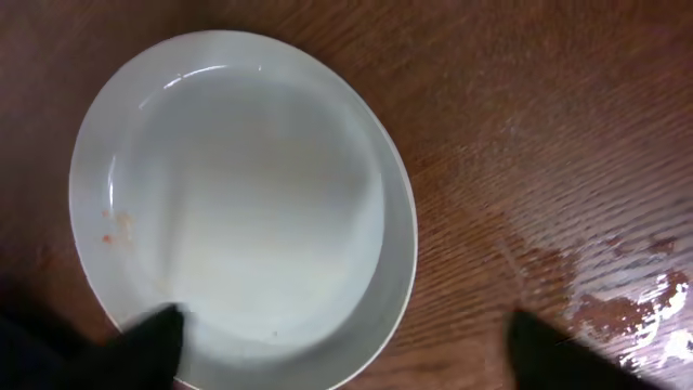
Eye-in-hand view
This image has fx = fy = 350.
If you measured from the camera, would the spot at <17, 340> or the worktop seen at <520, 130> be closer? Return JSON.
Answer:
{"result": "worktop seen at <520, 130>"}
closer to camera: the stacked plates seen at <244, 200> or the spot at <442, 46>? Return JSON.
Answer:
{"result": "spot at <442, 46>"}
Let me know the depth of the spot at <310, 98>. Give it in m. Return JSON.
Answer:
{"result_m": 0.170}
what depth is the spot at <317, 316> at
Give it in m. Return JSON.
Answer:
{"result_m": 0.194}
